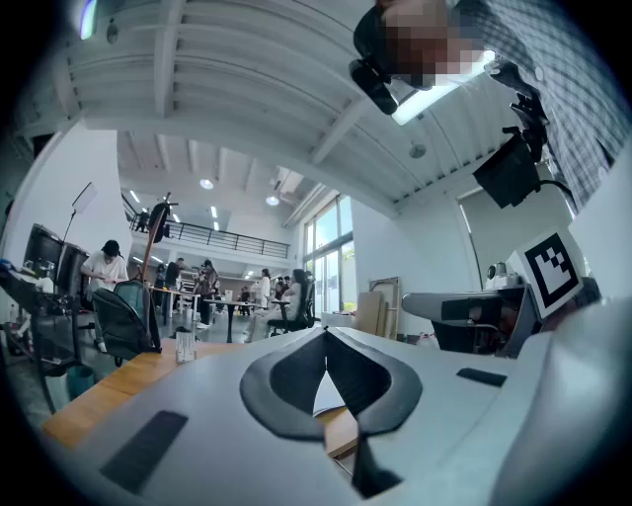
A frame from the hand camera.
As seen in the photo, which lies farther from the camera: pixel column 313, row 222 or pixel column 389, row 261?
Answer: pixel column 313, row 222
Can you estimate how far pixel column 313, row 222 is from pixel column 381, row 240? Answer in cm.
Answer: 375
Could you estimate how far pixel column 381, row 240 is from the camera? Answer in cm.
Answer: 307
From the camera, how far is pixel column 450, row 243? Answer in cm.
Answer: 192
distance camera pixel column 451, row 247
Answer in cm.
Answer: 190
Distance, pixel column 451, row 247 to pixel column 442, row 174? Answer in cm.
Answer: 124
